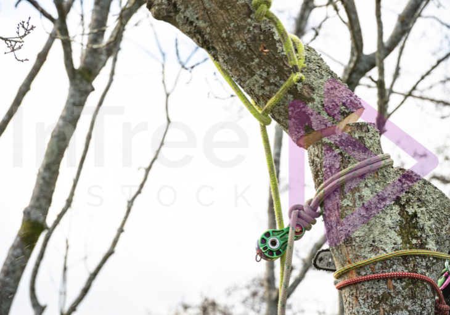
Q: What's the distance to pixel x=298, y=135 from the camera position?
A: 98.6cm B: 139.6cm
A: A
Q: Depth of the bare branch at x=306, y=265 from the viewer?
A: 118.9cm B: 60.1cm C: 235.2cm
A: C
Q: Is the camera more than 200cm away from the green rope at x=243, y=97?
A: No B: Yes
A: A
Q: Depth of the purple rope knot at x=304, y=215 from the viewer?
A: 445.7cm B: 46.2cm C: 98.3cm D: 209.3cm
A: C
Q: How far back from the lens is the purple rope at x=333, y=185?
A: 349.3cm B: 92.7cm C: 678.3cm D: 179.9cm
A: B
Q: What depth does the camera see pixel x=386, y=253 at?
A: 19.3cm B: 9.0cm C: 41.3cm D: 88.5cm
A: D
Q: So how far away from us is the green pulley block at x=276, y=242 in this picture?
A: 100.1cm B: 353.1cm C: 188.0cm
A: A
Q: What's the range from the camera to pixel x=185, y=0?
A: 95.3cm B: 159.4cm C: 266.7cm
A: A
